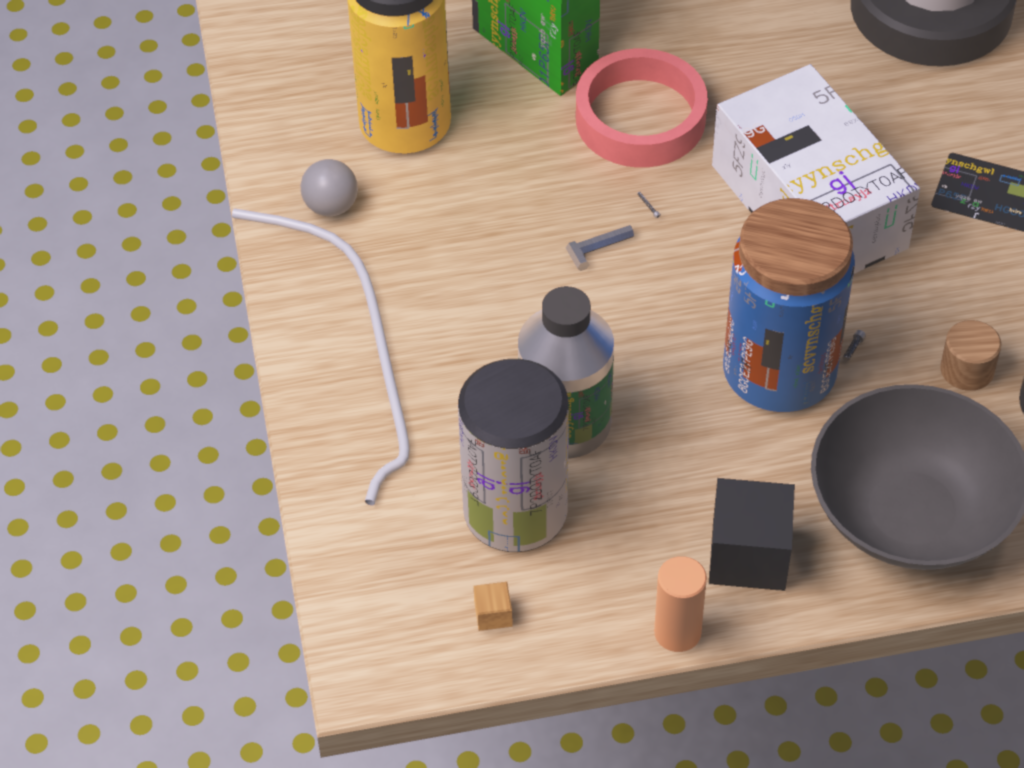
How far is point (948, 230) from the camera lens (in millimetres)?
1649

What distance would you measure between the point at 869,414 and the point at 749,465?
0.083 m

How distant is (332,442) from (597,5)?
0.379 meters

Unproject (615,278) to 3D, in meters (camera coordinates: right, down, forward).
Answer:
(0.071, -0.072, 1.628)

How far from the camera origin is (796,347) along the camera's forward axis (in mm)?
1496

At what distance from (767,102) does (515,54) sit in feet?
0.684

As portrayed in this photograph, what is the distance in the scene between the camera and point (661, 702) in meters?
2.125

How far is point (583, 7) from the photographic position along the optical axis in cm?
167.6

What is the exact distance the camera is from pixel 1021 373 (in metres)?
1.576

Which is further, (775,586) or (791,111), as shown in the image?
(791,111)

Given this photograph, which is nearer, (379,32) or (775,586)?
(775,586)

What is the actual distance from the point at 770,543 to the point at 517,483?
158mm

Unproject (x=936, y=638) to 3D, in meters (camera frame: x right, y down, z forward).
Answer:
(0.263, 0.157, 1.477)

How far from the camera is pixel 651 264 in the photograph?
1635mm

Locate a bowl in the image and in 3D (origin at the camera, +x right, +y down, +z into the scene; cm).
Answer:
[919, 476], at (26.0, 5.9, 152.3)

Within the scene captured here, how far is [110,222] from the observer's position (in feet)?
8.086

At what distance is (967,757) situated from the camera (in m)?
2.089

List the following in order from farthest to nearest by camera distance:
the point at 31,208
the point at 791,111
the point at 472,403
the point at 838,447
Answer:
the point at 31,208
the point at 791,111
the point at 838,447
the point at 472,403

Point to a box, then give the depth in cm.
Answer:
[815, 161], 160.3 cm
